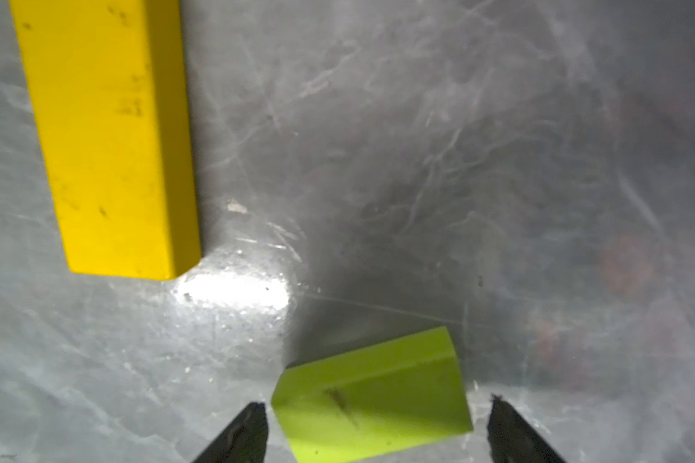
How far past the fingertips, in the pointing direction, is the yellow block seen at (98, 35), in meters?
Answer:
The yellow block seen at (98, 35): 0.018m.
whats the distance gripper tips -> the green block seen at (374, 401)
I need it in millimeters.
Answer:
I estimate 7mm.
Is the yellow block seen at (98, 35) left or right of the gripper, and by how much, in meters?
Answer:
Something like 0.061m left.
